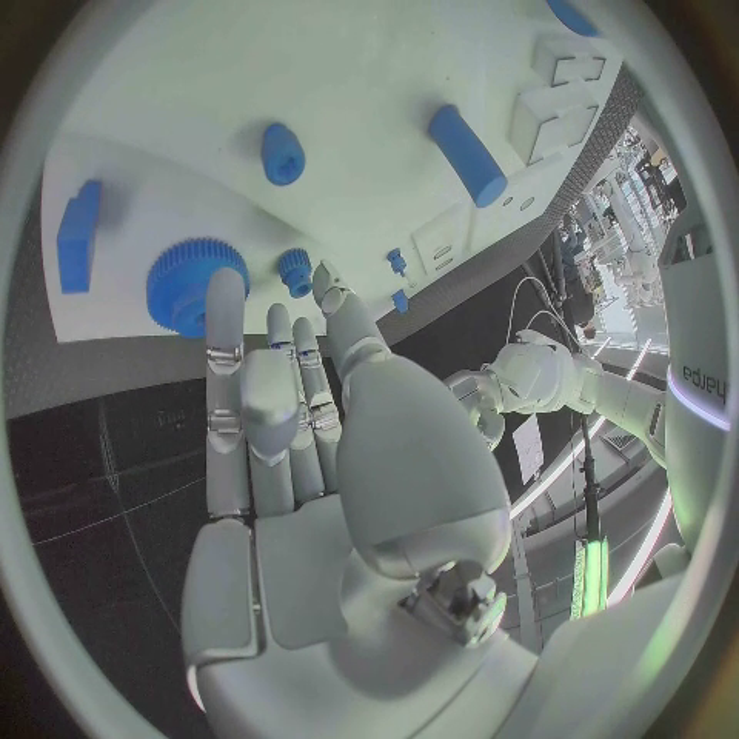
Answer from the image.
Okay, the point at (511, 219) versus the blue gear at (191, 285): which one's closer to the camera?
the blue gear at (191, 285)
